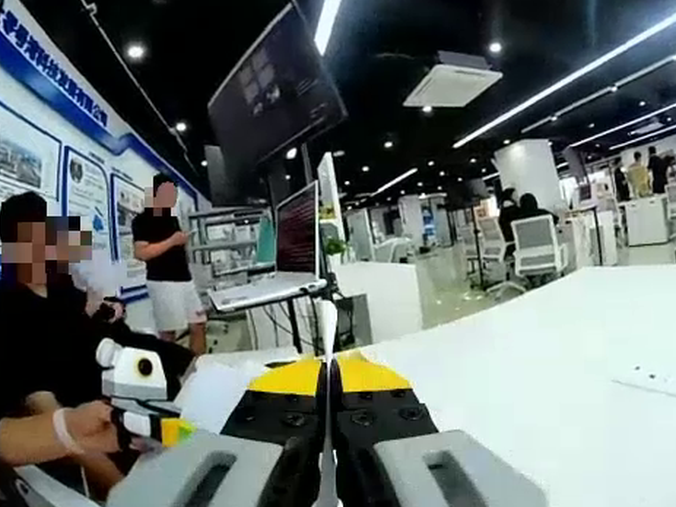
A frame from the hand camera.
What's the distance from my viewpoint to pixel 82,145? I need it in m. Roughly 1.637m.
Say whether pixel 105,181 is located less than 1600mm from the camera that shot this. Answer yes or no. no
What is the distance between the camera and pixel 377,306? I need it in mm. Estimated at 2115mm.
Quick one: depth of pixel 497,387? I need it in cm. The camera is 35.5cm from pixel 497,387.
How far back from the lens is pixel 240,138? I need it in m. 0.940m, roughly.
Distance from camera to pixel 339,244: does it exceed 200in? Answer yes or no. no
